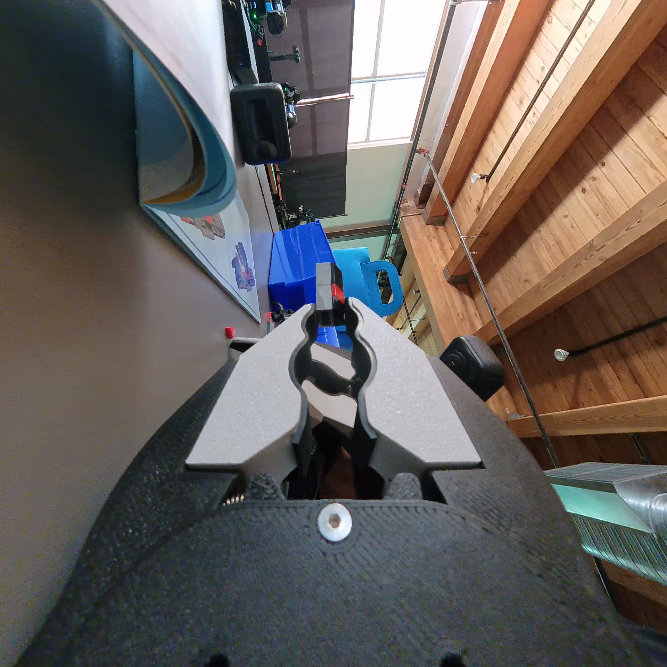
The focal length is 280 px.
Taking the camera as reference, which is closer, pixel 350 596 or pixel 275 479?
pixel 350 596

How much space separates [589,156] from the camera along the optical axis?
2.394 metres

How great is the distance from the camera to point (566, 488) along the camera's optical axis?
6.119 feet

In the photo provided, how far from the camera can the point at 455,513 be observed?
0.169 ft

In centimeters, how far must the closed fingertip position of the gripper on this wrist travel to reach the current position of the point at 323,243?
36.7

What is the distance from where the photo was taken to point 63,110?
71 millimetres

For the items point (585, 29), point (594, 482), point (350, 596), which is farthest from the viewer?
point (585, 29)

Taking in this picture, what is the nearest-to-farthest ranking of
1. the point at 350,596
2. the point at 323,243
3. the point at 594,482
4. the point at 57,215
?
1. the point at 350,596
2. the point at 57,215
3. the point at 323,243
4. the point at 594,482

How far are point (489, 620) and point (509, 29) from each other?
4.266 metres

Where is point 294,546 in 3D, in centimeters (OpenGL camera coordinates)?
(-0.7, -3.6, -4.7)

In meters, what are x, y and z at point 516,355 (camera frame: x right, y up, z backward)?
(2.362, -0.280, -3.607)

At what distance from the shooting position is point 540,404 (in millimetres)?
3327

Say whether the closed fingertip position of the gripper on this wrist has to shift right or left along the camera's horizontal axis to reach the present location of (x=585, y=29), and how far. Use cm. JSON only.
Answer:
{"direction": "right", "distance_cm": 205.2}

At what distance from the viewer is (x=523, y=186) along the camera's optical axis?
2907 mm

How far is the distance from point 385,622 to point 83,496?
65 mm

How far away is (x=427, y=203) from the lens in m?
4.881

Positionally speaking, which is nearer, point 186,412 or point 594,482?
point 186,412

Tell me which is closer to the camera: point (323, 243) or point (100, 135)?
point (100, 135)

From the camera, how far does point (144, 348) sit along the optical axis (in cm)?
9.0

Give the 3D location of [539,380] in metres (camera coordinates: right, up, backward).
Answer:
(2.432, -0.556, -3.306)

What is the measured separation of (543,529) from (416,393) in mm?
38

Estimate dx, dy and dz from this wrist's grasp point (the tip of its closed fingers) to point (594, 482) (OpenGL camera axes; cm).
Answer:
(153.5, -89.0, -149.1)

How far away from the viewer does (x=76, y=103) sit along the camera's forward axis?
76 millimetres

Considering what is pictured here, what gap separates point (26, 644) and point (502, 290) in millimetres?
4364

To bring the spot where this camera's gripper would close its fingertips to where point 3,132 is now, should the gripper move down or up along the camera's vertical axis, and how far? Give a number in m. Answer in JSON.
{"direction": "up", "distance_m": 0.024}

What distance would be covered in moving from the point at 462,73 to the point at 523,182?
165.7 centimetres

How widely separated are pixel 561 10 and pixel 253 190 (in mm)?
3952
